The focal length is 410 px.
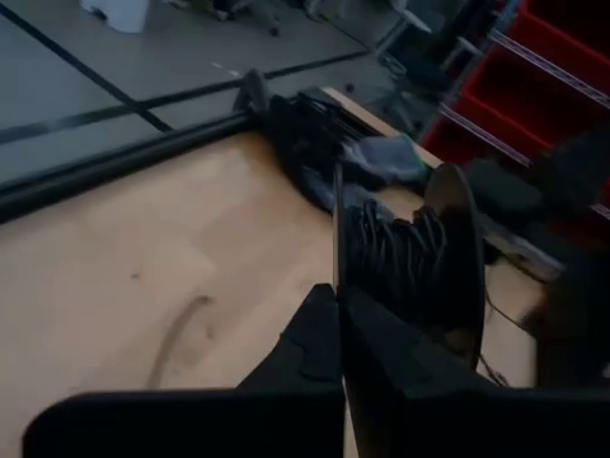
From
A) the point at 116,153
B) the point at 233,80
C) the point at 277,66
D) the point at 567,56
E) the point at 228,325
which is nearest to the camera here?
the point at 228,325

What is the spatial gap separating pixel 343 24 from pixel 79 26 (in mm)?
3123

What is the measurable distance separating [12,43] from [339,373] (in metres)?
2.359

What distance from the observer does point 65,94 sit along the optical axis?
1722 millimetres

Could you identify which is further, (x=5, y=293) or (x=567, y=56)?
(x=567, y=56)

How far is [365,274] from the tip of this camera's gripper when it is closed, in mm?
22

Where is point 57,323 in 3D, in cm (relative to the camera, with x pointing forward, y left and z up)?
(25.4, 15.4, -5.9)

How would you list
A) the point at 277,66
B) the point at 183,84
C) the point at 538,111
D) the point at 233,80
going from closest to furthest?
1. the point at 538,111
2. the point at 183,84
3. the point at 233,80
4. the point at 277,66

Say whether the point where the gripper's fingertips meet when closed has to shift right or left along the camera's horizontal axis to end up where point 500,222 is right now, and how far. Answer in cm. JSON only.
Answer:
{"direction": "right", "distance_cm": 8.0}

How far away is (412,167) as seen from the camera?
1.893 ft

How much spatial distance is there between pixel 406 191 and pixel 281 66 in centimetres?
270.2

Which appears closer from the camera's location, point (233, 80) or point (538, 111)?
point (538, 111)

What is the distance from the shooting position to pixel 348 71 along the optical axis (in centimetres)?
356.7

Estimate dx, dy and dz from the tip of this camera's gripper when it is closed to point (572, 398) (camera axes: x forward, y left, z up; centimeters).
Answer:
(-7.3, -1.4, 0.5)

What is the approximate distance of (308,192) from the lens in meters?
0.473

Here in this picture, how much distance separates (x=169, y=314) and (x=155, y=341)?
0.024 meters

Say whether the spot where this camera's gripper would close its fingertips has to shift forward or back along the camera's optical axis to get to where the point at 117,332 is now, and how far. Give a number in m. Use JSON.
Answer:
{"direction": "forward", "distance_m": 0.157}

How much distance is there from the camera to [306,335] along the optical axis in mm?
75

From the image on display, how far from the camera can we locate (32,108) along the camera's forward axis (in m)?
1.568

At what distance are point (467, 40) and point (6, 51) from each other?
109.72 inches

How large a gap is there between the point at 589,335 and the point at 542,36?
1.669m

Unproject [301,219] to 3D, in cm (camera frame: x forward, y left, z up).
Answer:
(44.1, 0.3, 1.0)

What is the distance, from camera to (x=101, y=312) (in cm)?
27.1

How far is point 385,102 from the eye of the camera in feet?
10.409

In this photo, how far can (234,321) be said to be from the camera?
31.2 cm

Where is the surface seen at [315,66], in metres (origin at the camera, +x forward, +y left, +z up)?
(3.370, -0.088, 1.324)

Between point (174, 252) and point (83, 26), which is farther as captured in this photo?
point (83, 26)
